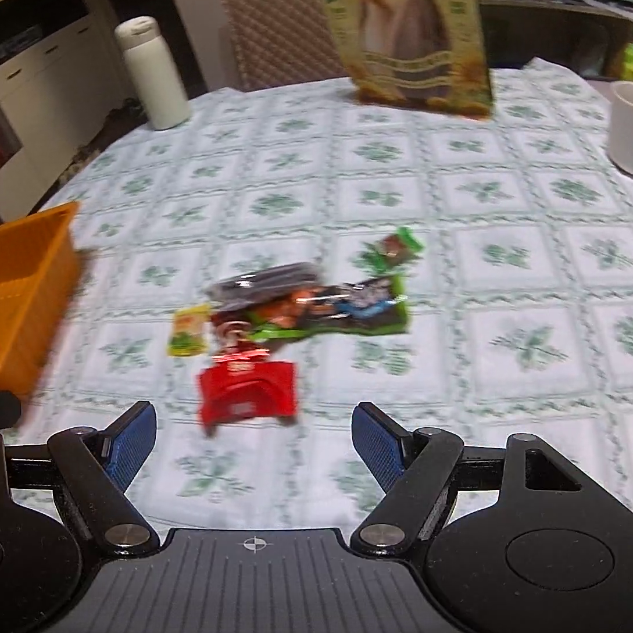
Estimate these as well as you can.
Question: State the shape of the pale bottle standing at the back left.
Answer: A tall, upright cylinder

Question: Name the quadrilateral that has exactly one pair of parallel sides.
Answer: A quadrilateral with exactly one pair of parallel sides is a trapezoid, also called a trapezium.

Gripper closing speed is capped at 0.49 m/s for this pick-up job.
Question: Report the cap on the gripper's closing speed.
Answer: The closing speed is capped at 0.49 m/s.

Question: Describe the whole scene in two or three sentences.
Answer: A black two-jawed gripper reaches over a table covered with a white cloth printed with green leafy sprigs. A small group of colourful wrapped packets lies in the middle, with an orange container at the left edge. A pale bottle, a large printed bag and part of a white cup stand farther back.

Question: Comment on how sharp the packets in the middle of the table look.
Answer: They look blurry, so any printing on them is hard to read.

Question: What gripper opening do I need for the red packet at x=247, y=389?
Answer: My estimate is 3.9 centimeters.

